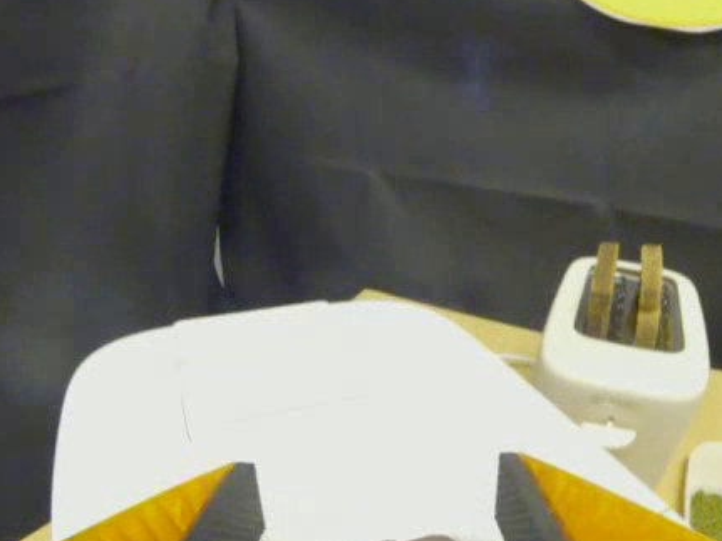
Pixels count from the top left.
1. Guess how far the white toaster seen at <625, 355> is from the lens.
0.367 meters or so.
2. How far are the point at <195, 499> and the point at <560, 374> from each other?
Just about 0.311 meters.
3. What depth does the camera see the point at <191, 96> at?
The point at <191, 96> sits about 0.797 meters away.
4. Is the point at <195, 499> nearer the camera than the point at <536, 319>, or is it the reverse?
The point at <195, 499> is nearer.
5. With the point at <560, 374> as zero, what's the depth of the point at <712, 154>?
The gap is 0.211 meters.
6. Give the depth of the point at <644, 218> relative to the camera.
It's 0.660 meters away.
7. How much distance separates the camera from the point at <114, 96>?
0.701 meters from the camera.
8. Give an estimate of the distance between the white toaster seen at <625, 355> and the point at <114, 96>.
Just about 0.757 meters.
